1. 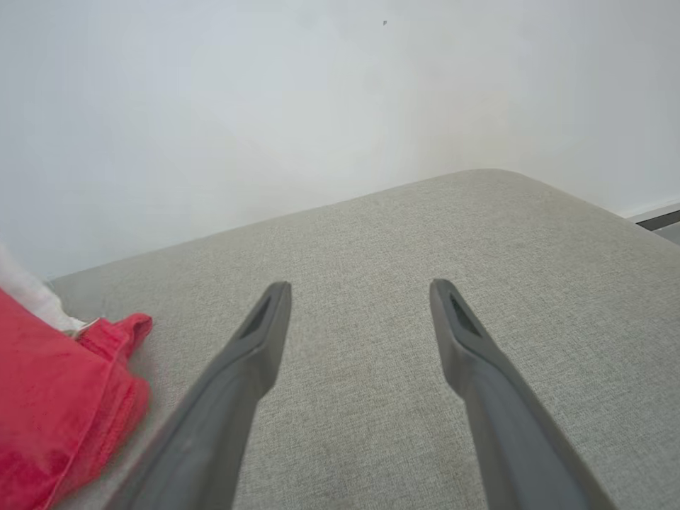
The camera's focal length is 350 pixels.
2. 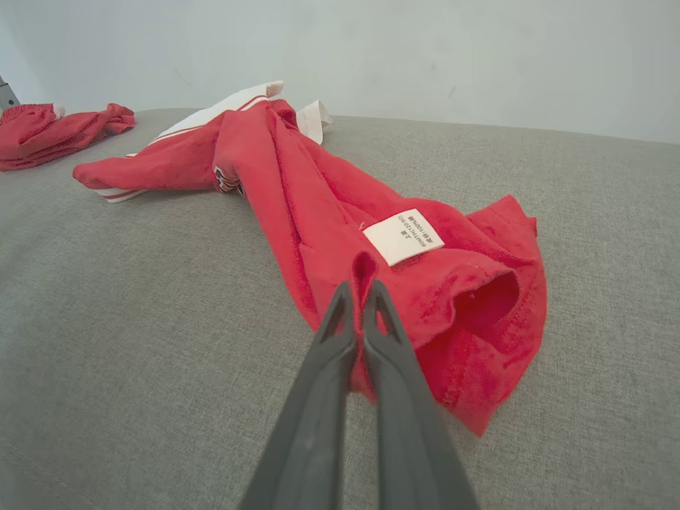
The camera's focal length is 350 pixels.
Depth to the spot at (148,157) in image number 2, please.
30.9 cm
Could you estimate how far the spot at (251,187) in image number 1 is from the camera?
59.6 cm
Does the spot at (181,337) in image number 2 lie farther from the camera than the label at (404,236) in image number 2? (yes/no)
yes
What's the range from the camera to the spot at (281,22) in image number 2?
62.5 cm
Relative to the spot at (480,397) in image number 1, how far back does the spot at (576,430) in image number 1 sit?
8.1 cm
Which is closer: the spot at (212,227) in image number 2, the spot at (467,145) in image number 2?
the spot at (212,227) in image number 2
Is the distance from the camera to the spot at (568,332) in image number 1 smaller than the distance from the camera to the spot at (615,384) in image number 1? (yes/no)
no
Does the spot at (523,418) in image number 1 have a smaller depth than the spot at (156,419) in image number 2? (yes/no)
yes
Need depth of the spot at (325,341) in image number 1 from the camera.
23.0 cm
